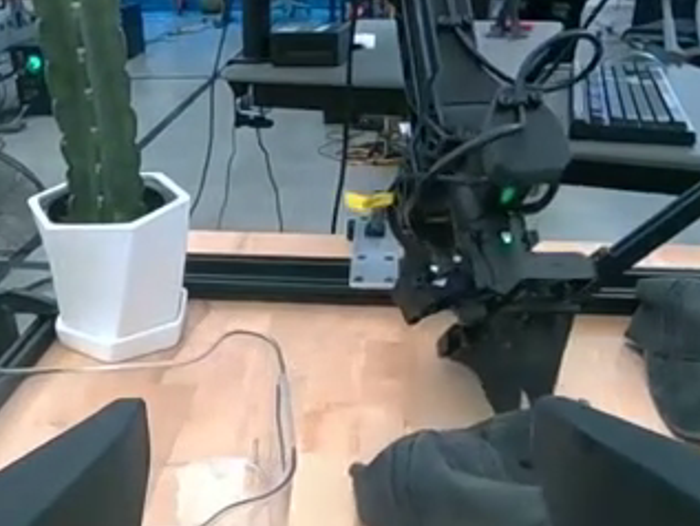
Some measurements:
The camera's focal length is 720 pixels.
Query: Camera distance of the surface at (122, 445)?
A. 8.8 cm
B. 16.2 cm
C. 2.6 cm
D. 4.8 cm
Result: A
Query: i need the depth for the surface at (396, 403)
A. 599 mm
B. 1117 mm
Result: A
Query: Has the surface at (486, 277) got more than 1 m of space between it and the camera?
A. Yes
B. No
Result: B
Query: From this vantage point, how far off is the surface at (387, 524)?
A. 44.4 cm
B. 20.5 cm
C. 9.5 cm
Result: A
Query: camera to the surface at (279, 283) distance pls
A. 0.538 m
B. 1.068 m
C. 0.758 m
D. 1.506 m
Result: C
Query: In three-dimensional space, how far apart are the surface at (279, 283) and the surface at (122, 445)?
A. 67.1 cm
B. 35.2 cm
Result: A
